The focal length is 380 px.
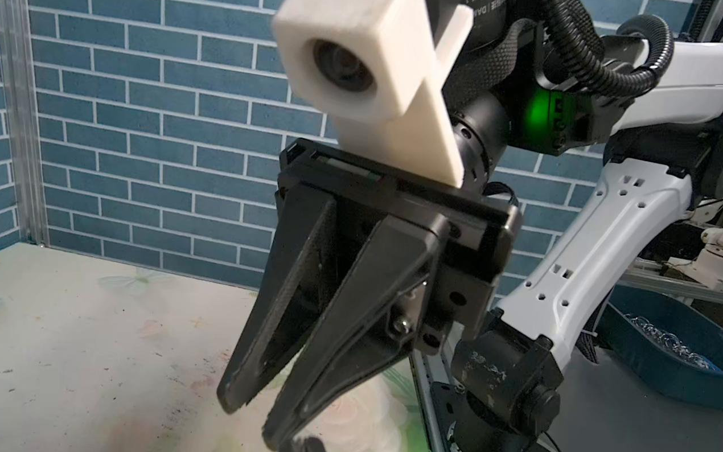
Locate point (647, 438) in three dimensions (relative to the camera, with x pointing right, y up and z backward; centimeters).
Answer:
(35.5, -25.2, -55.1)

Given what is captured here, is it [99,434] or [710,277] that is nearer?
[99,434]

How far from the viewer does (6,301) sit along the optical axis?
0.456 metres

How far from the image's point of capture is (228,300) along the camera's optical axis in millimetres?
592

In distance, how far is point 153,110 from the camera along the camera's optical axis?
1.944ft

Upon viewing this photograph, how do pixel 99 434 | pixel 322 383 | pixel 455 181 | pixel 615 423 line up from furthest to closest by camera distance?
pixel 615 423
pixel 99 434
pixel 455 181
pixel 322 383

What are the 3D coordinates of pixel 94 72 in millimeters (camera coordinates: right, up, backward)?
(-445, 239, -573)

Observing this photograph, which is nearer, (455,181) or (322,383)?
(322,383)

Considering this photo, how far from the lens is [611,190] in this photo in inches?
16.27

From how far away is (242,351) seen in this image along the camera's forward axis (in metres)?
0.128

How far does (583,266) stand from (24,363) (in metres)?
0.590

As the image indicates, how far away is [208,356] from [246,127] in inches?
13.27

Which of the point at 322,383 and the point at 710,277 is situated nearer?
the point at 322,383

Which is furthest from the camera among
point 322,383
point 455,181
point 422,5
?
point 455,181

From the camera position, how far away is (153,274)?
60.5 cm

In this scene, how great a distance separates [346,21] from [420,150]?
0.063 m

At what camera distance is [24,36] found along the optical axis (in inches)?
21.61

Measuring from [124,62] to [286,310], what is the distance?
2.052 feet

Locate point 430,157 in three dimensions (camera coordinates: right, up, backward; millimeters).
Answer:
(23, 22, -141)

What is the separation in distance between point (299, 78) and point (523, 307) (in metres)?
0.346

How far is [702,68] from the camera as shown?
1.171 ft

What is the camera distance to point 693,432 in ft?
1.936

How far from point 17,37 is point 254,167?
1.420 feet
